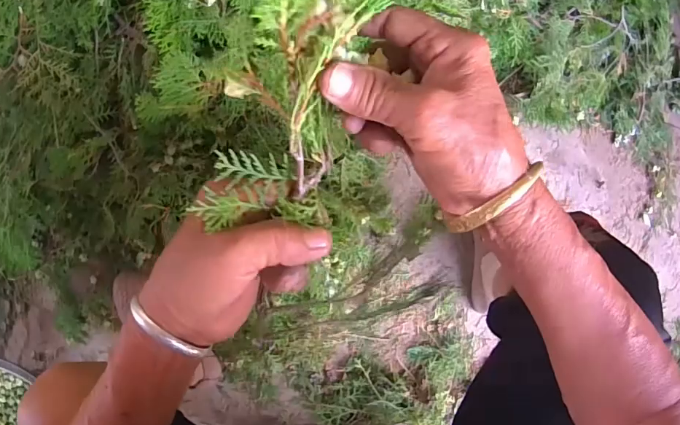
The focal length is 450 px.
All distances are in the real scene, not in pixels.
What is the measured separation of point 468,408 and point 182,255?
0.36m

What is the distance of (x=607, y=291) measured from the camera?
0.710 ft

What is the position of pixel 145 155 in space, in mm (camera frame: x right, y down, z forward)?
(-276, -80, 595)

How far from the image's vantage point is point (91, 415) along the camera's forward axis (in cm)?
22.5

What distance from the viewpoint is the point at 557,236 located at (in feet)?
0.69

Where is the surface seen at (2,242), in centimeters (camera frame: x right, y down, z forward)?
(-52.3, 5.9, 55.9)

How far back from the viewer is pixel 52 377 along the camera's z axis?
293mm

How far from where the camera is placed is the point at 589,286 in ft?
0.71

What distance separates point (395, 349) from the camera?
710mm

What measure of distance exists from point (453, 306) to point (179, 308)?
568 millimetres

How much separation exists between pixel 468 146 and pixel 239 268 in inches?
4.99

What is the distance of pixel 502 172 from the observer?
0.666ft

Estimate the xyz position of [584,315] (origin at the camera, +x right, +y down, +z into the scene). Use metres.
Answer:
(0.140, 0.060, 0.223)

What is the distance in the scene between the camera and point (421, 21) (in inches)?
8.39

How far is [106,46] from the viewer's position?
0.48 m
